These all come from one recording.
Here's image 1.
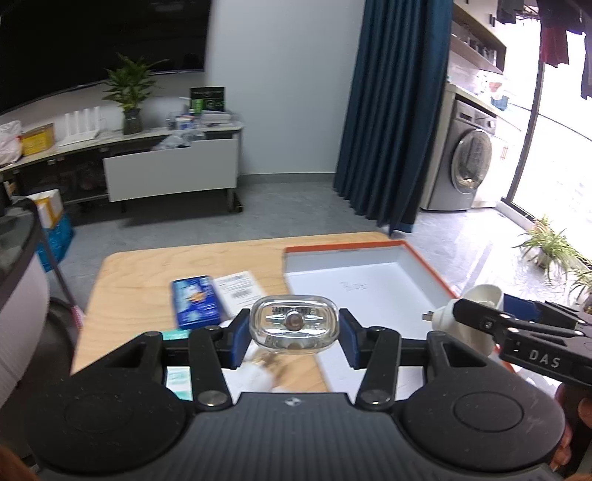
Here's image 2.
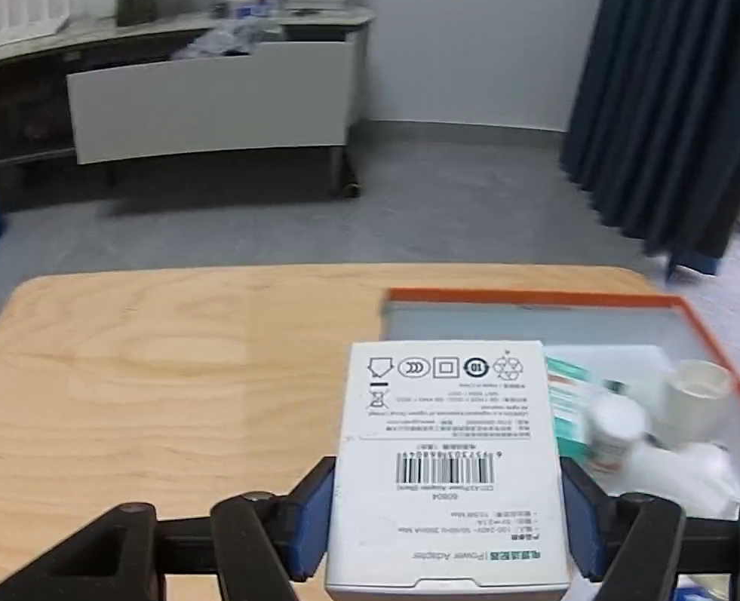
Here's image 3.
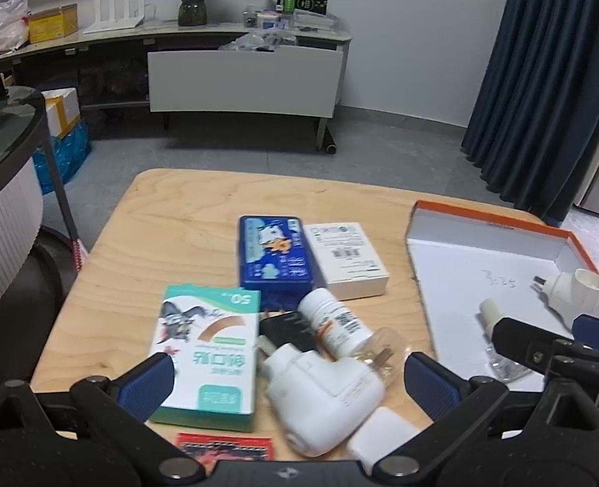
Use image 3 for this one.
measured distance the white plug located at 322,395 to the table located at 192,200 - 11.2 inches
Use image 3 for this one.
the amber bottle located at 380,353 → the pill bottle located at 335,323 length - 1.5 inches
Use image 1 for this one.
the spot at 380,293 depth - 16.9 inches
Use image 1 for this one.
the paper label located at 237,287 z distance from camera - 14.7 inches
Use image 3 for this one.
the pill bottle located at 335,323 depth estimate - 10.3 inches
